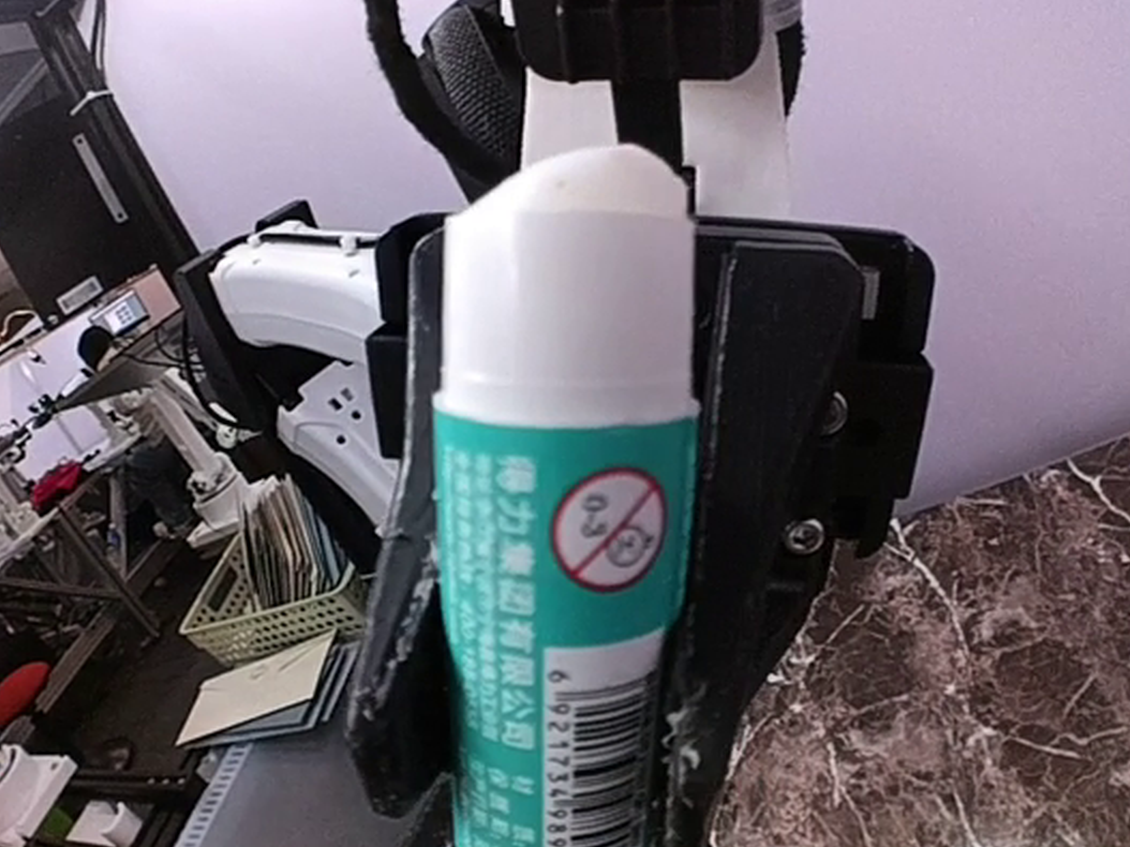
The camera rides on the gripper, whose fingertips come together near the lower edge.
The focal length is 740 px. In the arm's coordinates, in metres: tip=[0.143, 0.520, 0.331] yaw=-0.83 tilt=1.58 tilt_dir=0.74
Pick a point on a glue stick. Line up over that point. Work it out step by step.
Glue stick: pixel (567, 410)
Where the gripper would land: (553, 807)
Gap right in the image ≈ 0.028 m
Gap up in the image ≈ -0.012 m (measured in the arm's xy plane; from this camera angle, the point appears above the landing spot)
Image right, in the arm's axes = (cos(yaw), sin(yaw)) = (cos(-0.83), sin(-0.83)) = (0.675, -0.738)
Image up, in the arm's axes = (-sin(yaw), cos(yaw)) = (0.738, 0.675)
Move = gap right × image right + gap up × image up = 0.028 × (0.675, -0.738) + (-0.012) × (0.738, 0.675) = (0.010, -0.029) m
New position = tip + move = (0.143, 0.520) + (0.010, -0.029) = (0.153, 0.491) m
Distance to move = √(0.010² + (-0.029)²) = 0.031 m
Lined up before the move (within 0.02 m)? 0.031 ≥ 0.02, so no
